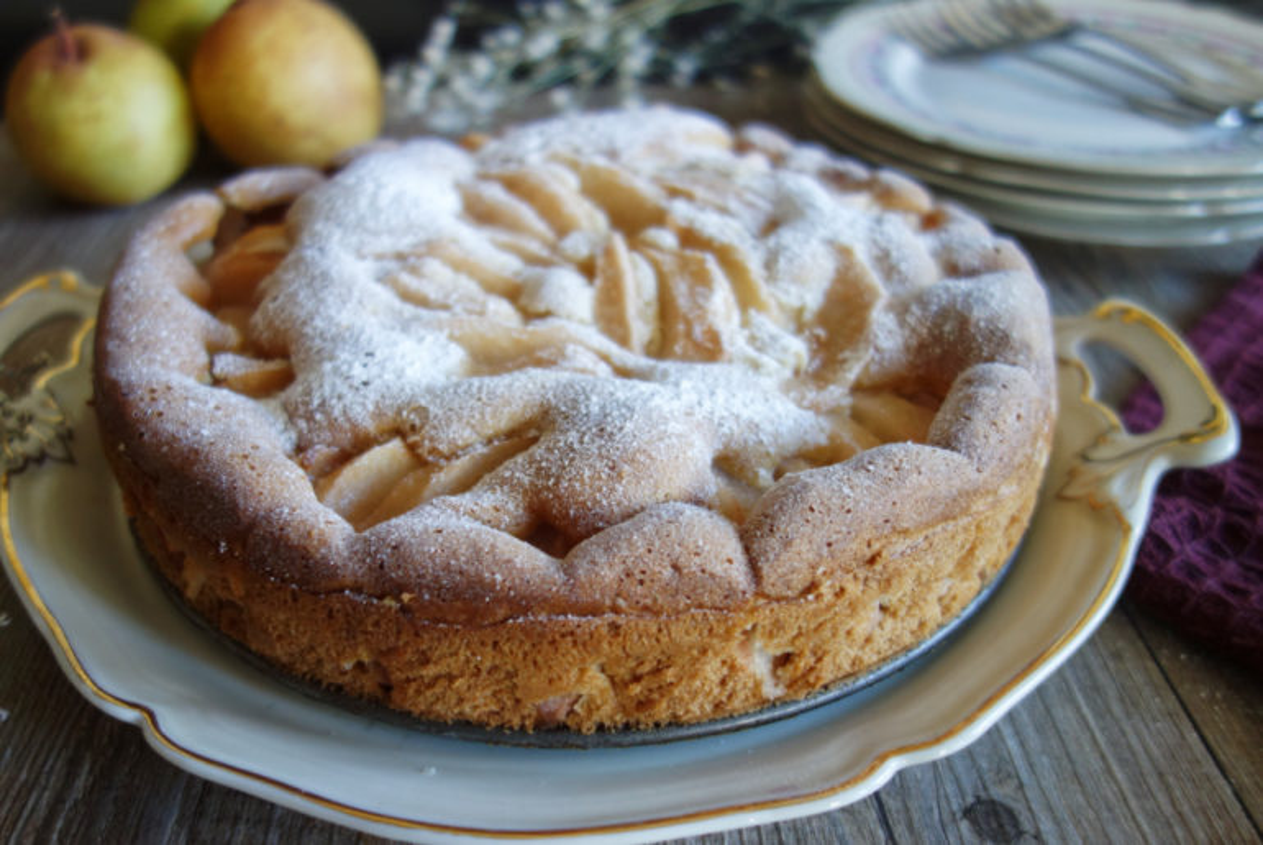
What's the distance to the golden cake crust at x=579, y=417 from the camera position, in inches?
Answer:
14.2
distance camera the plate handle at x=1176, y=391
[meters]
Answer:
0.421
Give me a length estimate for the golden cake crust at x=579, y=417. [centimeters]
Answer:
24.5
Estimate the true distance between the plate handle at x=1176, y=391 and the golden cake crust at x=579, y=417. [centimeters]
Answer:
18.3
